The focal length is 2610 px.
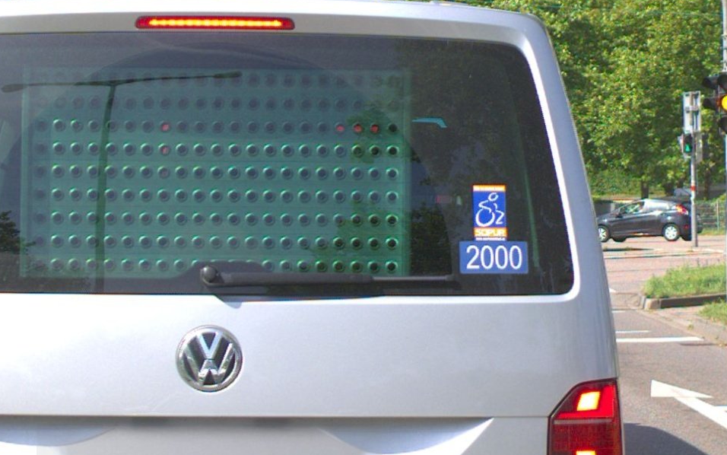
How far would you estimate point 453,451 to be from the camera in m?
5.45

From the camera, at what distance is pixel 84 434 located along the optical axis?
17.6 ft

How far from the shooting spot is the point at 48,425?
5389 millimetres

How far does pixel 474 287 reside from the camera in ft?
17.4

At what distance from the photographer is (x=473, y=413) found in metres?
5.40

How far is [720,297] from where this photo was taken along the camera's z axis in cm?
3577

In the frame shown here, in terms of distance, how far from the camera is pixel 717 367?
24.1m

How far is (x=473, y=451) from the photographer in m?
5.42
